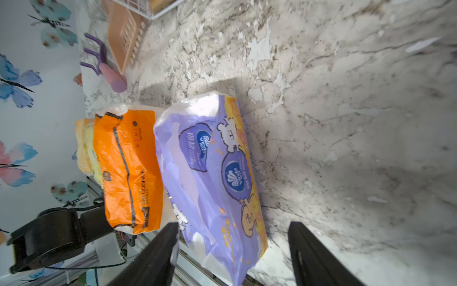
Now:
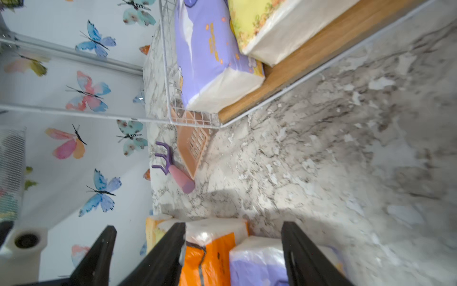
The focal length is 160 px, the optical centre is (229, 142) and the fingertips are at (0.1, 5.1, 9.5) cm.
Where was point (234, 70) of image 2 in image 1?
out of view
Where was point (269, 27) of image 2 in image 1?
out of view
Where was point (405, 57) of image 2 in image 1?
out of view
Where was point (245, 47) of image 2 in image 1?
out of view
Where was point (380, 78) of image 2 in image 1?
out of view
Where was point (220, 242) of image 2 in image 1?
[138, 114]
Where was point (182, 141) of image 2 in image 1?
[114, 33]
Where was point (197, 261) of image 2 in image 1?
[113, 126]
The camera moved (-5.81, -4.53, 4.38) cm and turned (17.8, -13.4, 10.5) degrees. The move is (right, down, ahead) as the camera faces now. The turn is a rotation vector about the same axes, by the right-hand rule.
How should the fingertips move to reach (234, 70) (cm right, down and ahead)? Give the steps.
Match in image 1: out of view, so can't triangulate
Estimated depth ~ 13.6 cm
Right of the camera ~ 0.4 cm
Down from the camera ~ -5.7 cm
Offset = (right, down, depth) - fingertips = (0.4, -5.7, 13.6) - (0.1, 5.1, 9.5) = (0.3, -10.8, 4.1) cm
Between the fingers? no
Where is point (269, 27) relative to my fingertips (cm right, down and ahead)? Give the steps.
Match in image 1: out of view, so can't triangulate
Estimated depth ~ 11.0 cm
Right of the camera ~ 2.7 cm
Down from the camera ~ -7.4 cm
Offset = (right, down, depth) - fingertips = (2.7, -7.4, 11.0) - (0.1, 5.1, 9.5) = (2.6, -12.5, 1.5) cm
Between the fingers? no
